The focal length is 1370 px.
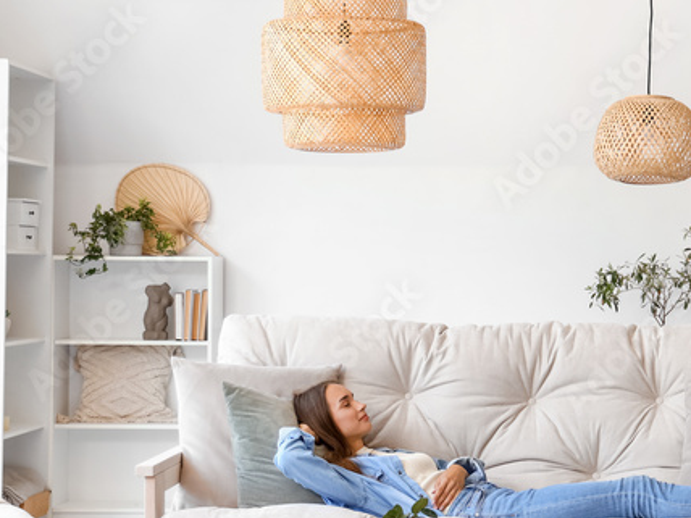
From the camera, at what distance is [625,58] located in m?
5.66

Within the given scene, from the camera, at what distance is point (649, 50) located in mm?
4913

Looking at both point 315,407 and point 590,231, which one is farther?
point 590,231

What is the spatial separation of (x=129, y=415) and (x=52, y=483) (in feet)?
1.44

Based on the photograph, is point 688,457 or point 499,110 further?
point 499,110

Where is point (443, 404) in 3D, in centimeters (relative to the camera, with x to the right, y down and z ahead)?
(30, 44, 417)

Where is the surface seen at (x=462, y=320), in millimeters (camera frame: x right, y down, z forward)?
(529, 276, 6167)

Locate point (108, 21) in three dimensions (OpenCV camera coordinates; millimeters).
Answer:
(-958, -963, 5816)

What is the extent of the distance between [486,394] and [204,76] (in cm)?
236

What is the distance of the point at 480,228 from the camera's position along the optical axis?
20.1ft

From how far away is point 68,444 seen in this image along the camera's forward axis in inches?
247

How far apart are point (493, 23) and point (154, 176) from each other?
1696 millimetres

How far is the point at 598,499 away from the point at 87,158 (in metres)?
3.41

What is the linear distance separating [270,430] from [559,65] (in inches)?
101

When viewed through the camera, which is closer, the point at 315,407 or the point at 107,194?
the point at 315,407

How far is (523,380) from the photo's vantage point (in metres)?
4.23

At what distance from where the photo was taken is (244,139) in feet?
20.2

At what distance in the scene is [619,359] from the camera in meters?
4.18

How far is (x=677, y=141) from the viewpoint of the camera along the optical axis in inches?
161

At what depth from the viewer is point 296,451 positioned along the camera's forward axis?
12.1 feet

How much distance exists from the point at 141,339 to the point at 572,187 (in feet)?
6.62
